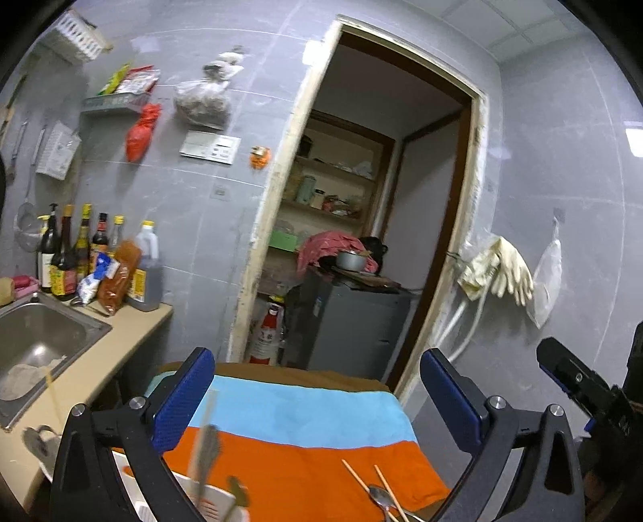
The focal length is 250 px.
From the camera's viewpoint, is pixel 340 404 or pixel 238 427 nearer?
pixel 238 427

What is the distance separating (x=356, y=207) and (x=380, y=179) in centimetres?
33.0

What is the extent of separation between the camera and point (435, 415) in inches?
34.34

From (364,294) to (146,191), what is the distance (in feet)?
3.423

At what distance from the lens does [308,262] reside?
1.855 meters

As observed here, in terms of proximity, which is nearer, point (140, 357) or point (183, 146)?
point (183, 146)

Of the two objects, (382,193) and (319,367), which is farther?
(382,193)

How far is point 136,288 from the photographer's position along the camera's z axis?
563mm

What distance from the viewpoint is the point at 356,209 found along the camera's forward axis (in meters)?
2.097

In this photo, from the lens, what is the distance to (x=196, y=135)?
583 mm

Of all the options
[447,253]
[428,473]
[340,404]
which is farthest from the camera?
[447,253]

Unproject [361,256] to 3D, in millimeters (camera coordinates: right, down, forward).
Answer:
(263, -145, 1485)

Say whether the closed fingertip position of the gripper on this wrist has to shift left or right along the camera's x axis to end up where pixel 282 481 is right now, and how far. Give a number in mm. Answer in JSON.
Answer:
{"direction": "left", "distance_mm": 49}

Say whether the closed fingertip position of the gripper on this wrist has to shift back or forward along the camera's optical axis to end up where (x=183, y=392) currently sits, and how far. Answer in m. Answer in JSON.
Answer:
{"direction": "back", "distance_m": 0.051}

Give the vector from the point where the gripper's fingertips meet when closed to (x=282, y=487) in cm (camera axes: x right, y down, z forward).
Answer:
(-4.8, 24.8, 11.8)

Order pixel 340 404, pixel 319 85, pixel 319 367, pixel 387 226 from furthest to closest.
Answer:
pixel 387 226
pixel 319 367
pixel 319 85
pixel 340 404

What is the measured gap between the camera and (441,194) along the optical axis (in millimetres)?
1242

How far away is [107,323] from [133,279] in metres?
0.154

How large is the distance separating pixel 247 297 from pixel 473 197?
92.4 centimetres

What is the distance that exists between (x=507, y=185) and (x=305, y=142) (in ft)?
5.296

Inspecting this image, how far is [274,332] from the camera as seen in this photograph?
5.666 feet

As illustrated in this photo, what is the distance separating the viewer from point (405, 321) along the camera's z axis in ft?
4.381

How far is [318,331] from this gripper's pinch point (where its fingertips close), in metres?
1.099

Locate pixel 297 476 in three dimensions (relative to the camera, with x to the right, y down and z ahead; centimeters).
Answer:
(-2.9, 28.4, 27.6)

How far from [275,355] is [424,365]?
5.890ft

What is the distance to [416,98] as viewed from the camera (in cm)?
133.1

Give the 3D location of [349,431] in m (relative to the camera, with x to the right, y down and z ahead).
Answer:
(0.058, 0.281, 0.397)
